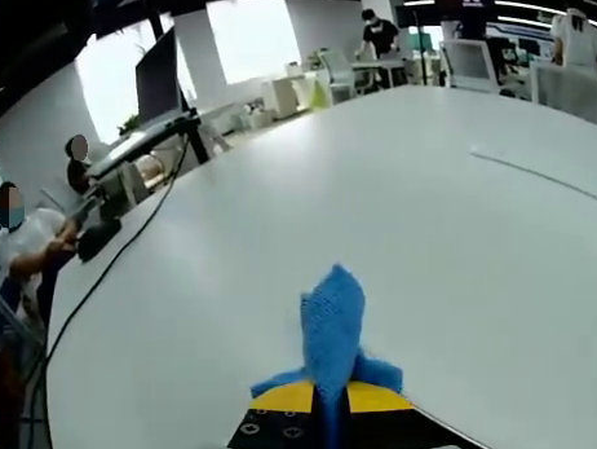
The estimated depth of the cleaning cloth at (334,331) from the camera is 11 cm.
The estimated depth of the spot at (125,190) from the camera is 166 cm.
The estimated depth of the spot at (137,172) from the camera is 197 cm.
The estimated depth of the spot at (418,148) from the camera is 35 cm.
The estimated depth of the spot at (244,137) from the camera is 378 cm.
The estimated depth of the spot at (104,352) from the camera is 18 cm.
